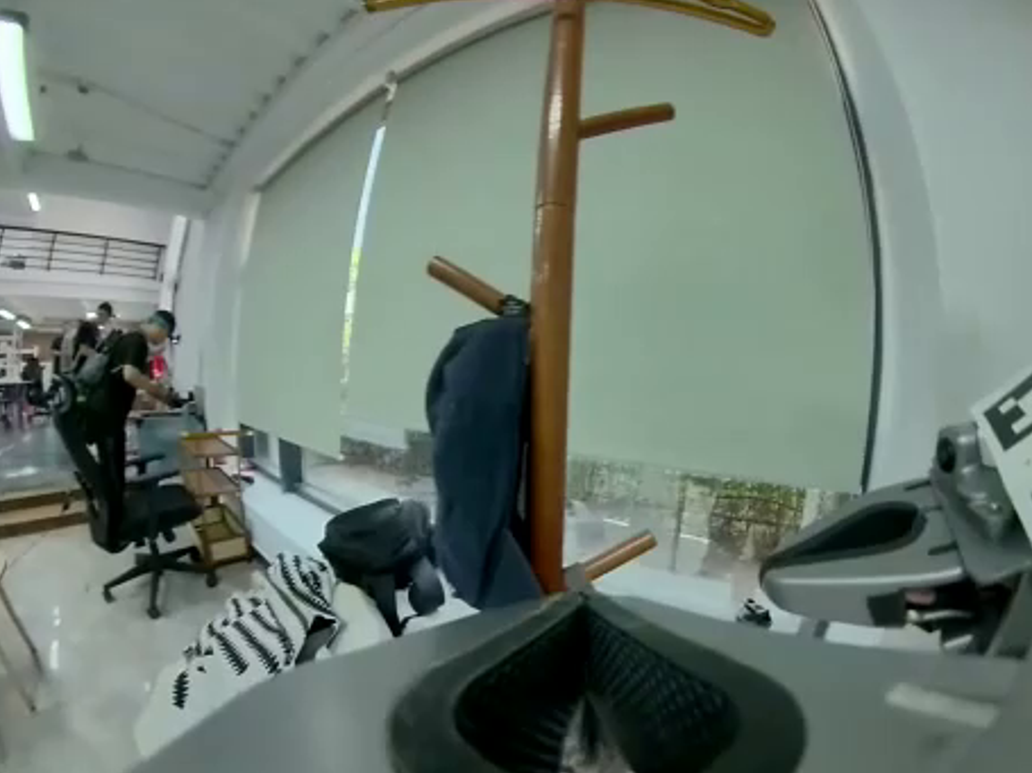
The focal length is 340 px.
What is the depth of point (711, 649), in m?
0.068
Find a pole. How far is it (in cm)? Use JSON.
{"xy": [550, 465], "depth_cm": 25.2}
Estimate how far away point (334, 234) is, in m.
1.289
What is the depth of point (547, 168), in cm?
23.0
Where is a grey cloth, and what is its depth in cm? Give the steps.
Pixel: (479, 377)
Edges: (434, 464), (520, 460)
Span in pixels = sqrt((520 - 434)^2 + (464 - 460)^2) = 86 px
Actual span ≈ 5.4 cm
Distance = focal length * actual span / span in pixels = 340 * 5.4 / 86 = 21.3 cm
